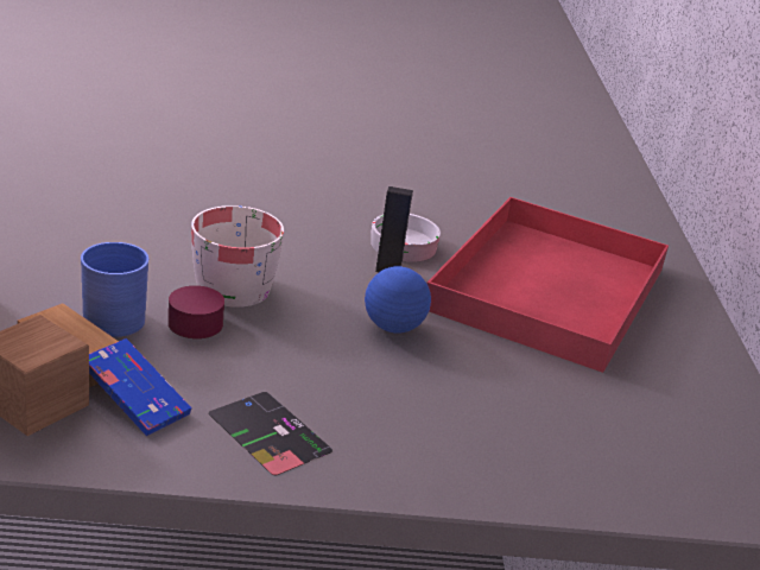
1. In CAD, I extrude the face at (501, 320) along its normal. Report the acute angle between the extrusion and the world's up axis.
approximately 90 deg
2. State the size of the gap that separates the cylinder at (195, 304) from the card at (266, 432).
approximately 3.4 inches
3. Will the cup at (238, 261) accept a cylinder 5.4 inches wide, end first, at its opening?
no
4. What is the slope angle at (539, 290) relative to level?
approximately 0 deg
